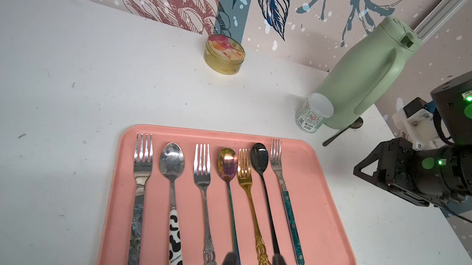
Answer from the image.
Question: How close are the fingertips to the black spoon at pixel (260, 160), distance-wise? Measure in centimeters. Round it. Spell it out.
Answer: twenty-nine centimetres

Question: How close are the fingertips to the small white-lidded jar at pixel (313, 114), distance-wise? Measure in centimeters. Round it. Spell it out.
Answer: forty-two centimetres

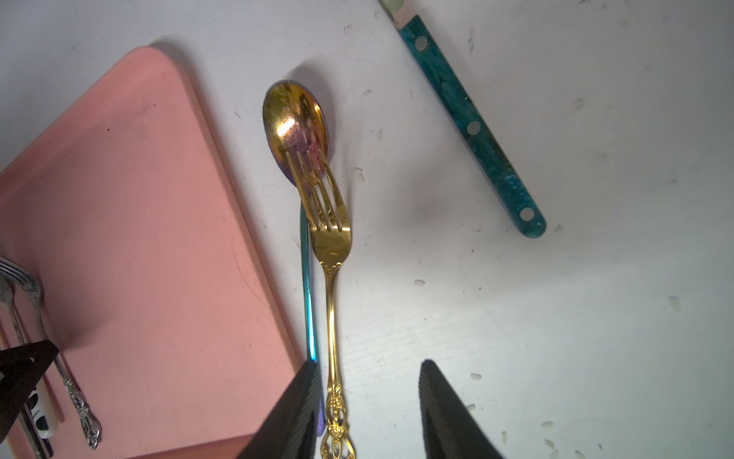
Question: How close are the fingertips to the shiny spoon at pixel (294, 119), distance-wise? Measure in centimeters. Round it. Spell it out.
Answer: twelve centimetres

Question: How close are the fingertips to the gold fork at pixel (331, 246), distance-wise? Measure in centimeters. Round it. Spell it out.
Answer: eight centimetres

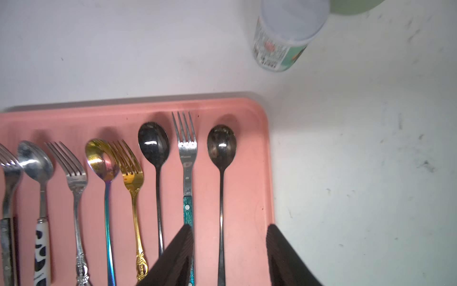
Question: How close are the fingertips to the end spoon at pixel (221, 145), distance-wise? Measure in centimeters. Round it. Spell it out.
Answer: eleven centimetres

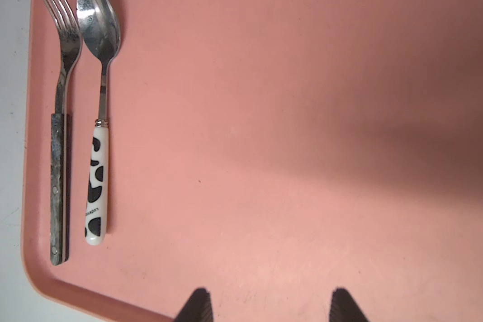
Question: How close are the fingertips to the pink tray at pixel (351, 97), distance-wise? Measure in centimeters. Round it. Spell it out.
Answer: twelve centimetres

